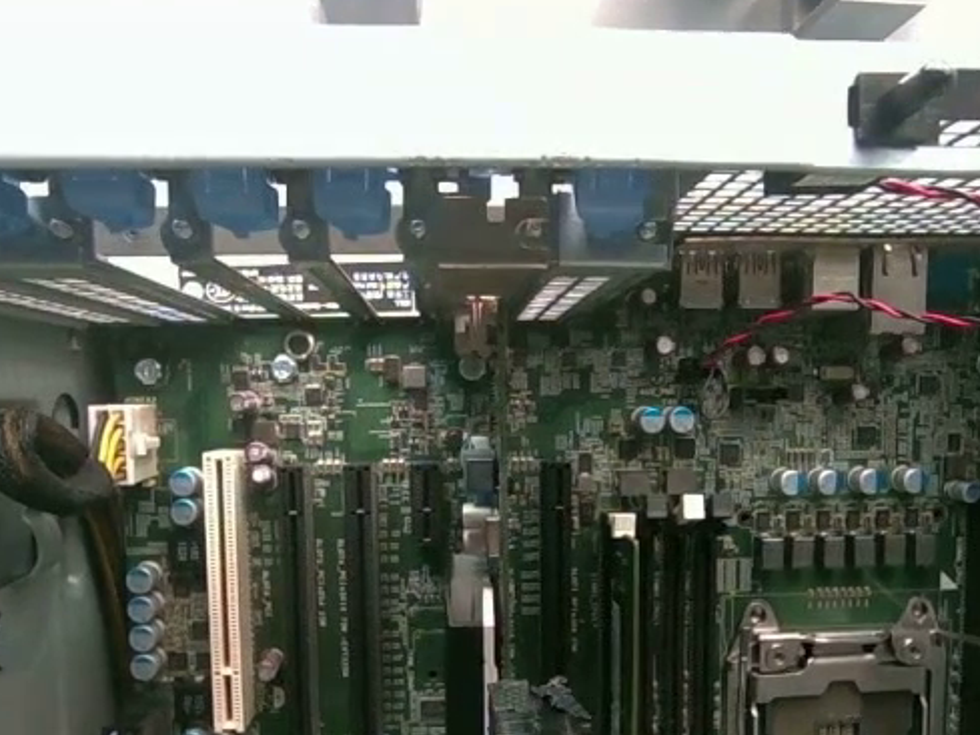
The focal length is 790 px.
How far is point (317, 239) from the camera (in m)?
0.138
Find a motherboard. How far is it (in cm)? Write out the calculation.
Position in the image: (608, 533)
Edges: (129, 524), (964, 551)
Span in pixels = sqrt((964 - 129)^2 + (551 - 524)^2) = 835 px
True span: about 27.4 cm
Depth = focal length * true span / span in pixels = 790 * 27.4 / 835 = 25.9 cm
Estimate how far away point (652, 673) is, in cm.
25.7
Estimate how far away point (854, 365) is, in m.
0.256
